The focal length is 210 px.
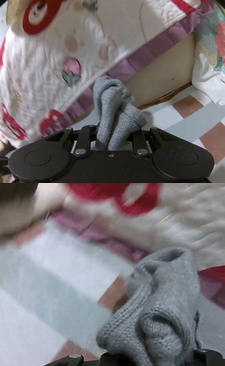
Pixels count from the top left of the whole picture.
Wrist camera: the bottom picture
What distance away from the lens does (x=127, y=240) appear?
341 mm

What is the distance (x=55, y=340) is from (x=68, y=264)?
115 mm

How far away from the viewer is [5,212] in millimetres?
244

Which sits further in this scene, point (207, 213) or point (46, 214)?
point (46, 214)

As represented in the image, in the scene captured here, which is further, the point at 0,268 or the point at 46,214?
the point at 46,214

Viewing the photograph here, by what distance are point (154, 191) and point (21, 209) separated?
19.2cm

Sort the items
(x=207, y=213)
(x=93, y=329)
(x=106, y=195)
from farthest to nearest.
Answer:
(x=106, y=195)
(x=207, y=213)
(x=93, y=329)

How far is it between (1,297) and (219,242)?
11.58 inches

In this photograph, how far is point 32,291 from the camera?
0.761 feet

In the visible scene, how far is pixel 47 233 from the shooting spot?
0.316 m

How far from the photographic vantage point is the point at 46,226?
1.072ft

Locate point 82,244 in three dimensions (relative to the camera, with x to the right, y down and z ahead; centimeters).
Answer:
(-4.7, -4.6, 32.4)

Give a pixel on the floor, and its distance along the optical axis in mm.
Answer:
(25, 293), 226 mm

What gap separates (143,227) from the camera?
31.9 cm

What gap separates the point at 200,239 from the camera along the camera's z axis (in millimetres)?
287

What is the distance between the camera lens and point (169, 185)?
273 mm

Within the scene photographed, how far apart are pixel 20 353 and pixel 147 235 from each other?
0.243 meters

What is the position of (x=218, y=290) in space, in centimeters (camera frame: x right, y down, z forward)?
(16.9, 2.3, 30.4)
